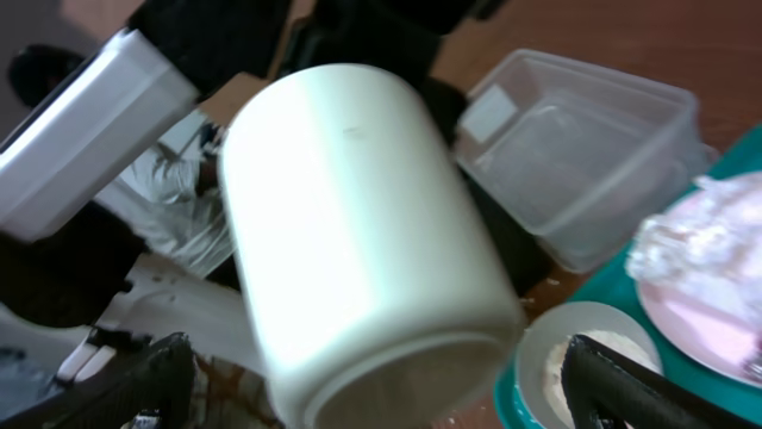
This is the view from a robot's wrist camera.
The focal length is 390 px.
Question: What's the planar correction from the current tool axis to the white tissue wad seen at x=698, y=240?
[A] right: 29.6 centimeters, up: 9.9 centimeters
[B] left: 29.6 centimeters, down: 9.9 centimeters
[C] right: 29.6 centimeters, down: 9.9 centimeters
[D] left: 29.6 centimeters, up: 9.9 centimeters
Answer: C

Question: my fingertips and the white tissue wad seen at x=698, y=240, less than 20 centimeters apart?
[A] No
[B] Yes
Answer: A

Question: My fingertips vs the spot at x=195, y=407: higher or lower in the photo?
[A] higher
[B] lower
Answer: A

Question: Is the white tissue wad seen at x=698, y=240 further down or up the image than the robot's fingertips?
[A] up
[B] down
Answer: A

